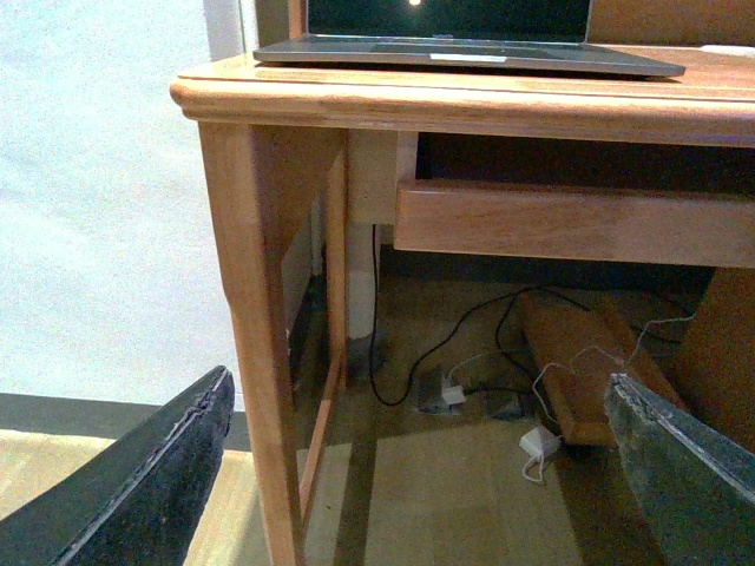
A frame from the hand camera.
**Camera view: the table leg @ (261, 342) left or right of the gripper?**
left

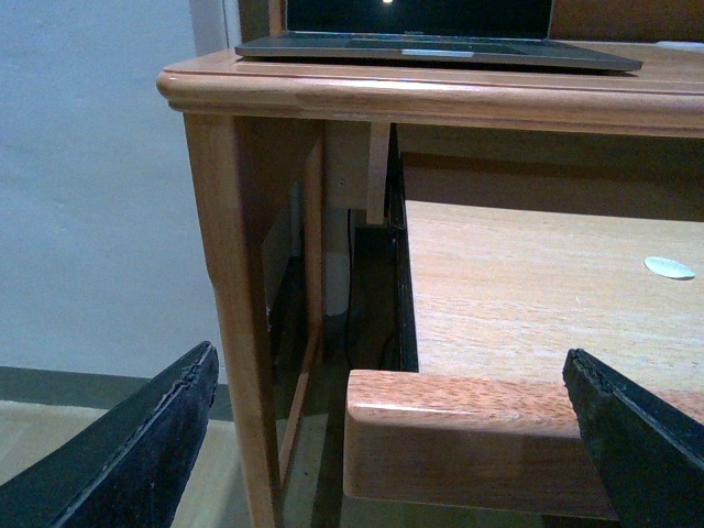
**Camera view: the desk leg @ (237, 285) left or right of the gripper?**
left

